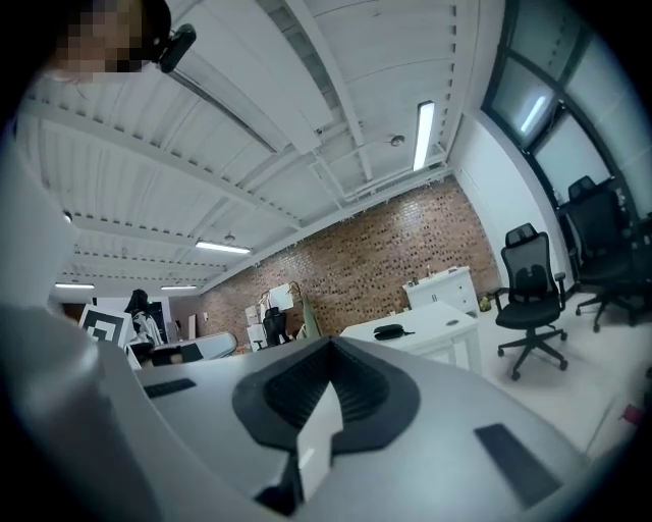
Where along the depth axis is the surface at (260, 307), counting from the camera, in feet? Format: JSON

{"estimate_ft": 10.9}

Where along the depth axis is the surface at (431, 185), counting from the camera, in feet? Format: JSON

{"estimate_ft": 7.8}

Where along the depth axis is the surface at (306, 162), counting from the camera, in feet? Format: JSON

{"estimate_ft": 6.2}

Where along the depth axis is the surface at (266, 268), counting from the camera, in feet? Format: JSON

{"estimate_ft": 12.1}

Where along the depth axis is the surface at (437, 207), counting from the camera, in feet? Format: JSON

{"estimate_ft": 7.6}

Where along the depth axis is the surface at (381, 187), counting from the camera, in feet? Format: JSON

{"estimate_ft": 8.8}

